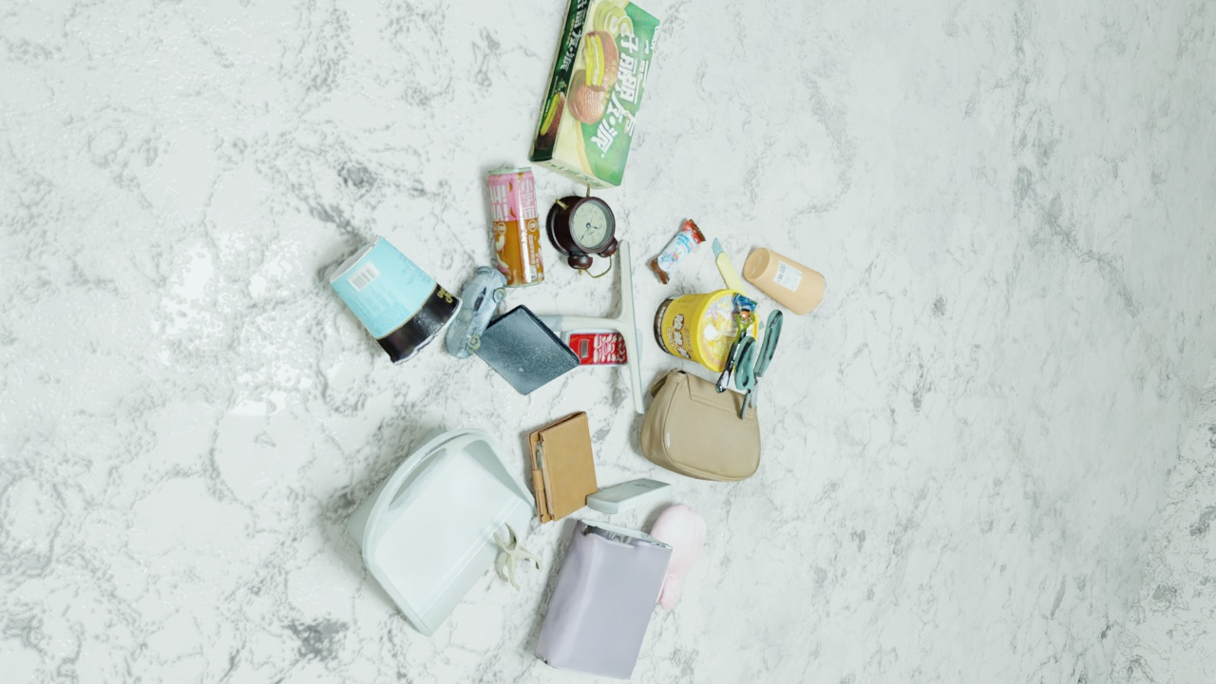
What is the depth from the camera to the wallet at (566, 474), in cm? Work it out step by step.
Edges: (556, 420), (569, 515)
Actual span parallel to the image plane ≈ 13.2 cm
Apparent span = √((569 - 556)² + (515 - 420)²) = 96 px
Focal length ≈ 870 px
Depth = focal length × actual span / apparent span = 870 × 13.2 / 96 = 119.6 cm
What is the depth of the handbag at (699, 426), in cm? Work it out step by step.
Edges: (639, 429), (759, 428)
Actual span parallel to the image plane ≈ 17.9 cm
Apparent span = √((759 - 639)² + (429 - 428)²) = 120 px
Depth = focal length × actual span / apparent span = 870 × 17.9 / 120 = 129.8 cm
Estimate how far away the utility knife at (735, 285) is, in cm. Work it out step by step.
Edges: (716, 238), (747, 327)
Actual span parallel to the image plane ≈ 14.8 cm
Apparent span = √((747 - 716)² + (327 - 238)²) = 94 px
Depth = focal length × actual span / apparent span = 870 × 14.8 / 94 = 137.0 cm
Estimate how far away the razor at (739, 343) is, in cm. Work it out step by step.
Edges: (743, 294), (723, 391)
Actual span parallel to the image plane ≈ 13.8 cm
Apparent span = √((743 - 723)² + (391 - 294)²) = 99 px
Depth = focal length × actual span / apparent span = 870 × 13.8 / 99 = 121.3 cm
